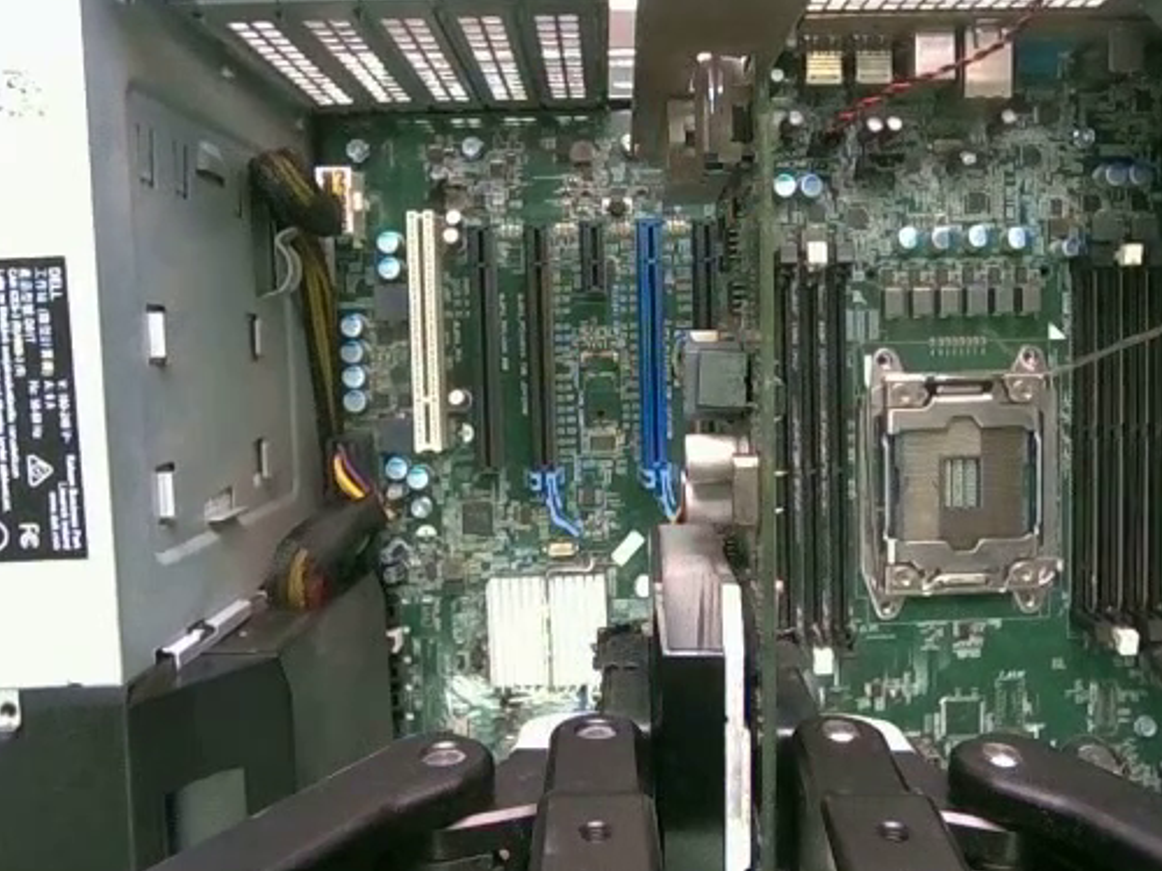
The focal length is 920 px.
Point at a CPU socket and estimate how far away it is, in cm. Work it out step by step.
Location: (960, 495)
Edges: (955, 374), (963, 593)
Size in the image = sqrt((963 - 955)^2 + (593 - 374)^2) = 219 px
True size ≈ 8.3 cm
Distance from the camera = focal length * true size / size in the image = 920 * 8.3 / 219 = 34.9 cm
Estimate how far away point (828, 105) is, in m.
0.333
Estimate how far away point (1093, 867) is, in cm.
9.2
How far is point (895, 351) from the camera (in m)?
0.343
